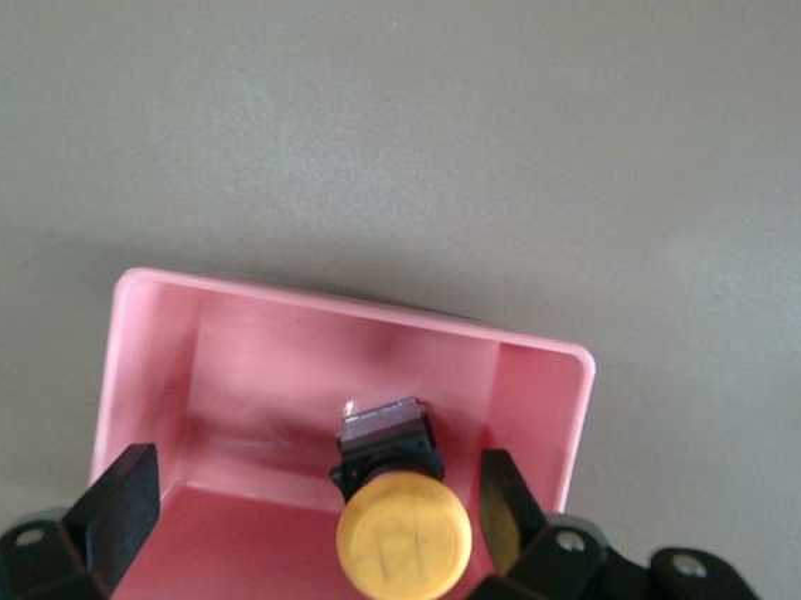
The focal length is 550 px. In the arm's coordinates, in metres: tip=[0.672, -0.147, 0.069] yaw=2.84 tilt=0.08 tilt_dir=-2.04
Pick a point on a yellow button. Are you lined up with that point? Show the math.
Yellow button: pixel (405, 537)
Going straight down, the gripper lands at: (331, 397)
Gap right in the image ≈ 0.023 m
Gap up in the image ≈ -0.018 m
Image right, in the arm's axes = (cos(yaw), sin(yaw)) = (cos(2.84), sin(2.84)) = (-0.955, 0.297)
Image up, in the arm's axes = (-sin(yaw), cos(yaw)) = (-0.297, -0.955)
Move = gap right * image right + gap up * image up = 0.023 * (-0.955, 0.297) + (-0.018) * (-0.297, -0.955) = (-0.017, 0.024) m
Goal = tip + move = (0.672, -0.147) + (-0.017, 0.024) = (0.655, -0.123) m
Length of the move = sqrt((-0.017)^2 + 0.024^2) = 0.029 m
Lined up (within 0.02 m)? 0.029 >= 0.02, so no
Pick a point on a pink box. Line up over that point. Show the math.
Pink box: pixel (235, 374)
Going straight down, the gripper lands at: (331, 397)
Gap right in the image ≈ -0.040 m
Gap up in the image ≈ 0.011 m
Image right, in the arm's axes = (cos(yaw), sin(yaw)) = (cos(2.84), sin(2.84)) = (-0.955, 0.297)
Image up, in the arm's axes = (-sin(yaw), cos(yaw)) = (-0.297, -0.955)
Move = gap right * image right + gap up * image up = -0.040 * (-0.955, 0.297) + 0.011 * (-0.297, -0.955) = (0.035, -0.022) m
Goal = tip + move = (0.672, -0.147) + (0.035, -0.022) = (0.707, -0.169) m
Length of the move = sqrt(0.035^2 + (-0.022)^2) = 0.041 m
Lined up before the move (within 0.02 m)? 0.041 >= 0.02, so no
